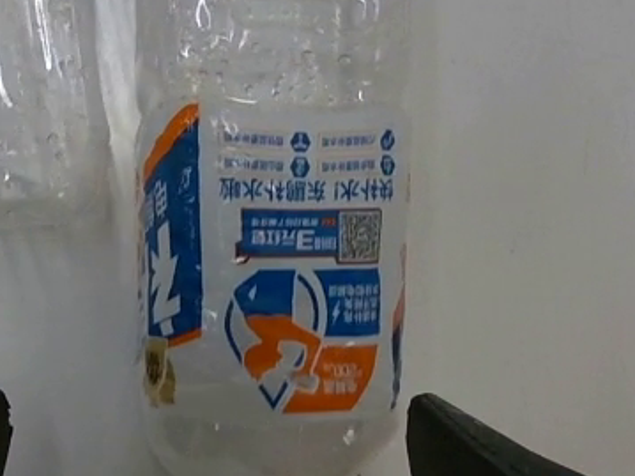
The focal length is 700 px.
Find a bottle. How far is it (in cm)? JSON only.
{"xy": [273, 145], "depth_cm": 14.6}
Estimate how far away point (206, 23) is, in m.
0.150
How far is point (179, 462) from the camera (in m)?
0.173
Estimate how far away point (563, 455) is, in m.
0.247
